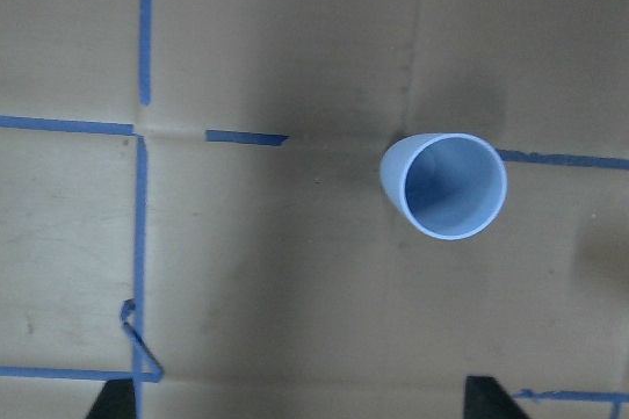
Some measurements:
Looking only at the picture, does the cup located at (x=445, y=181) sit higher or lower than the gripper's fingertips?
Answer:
Higher.
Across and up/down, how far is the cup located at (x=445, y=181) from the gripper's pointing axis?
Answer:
15.0 cm right, 3.2 cm up.
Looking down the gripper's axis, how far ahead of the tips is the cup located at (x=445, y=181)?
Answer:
About 31.8 cm.
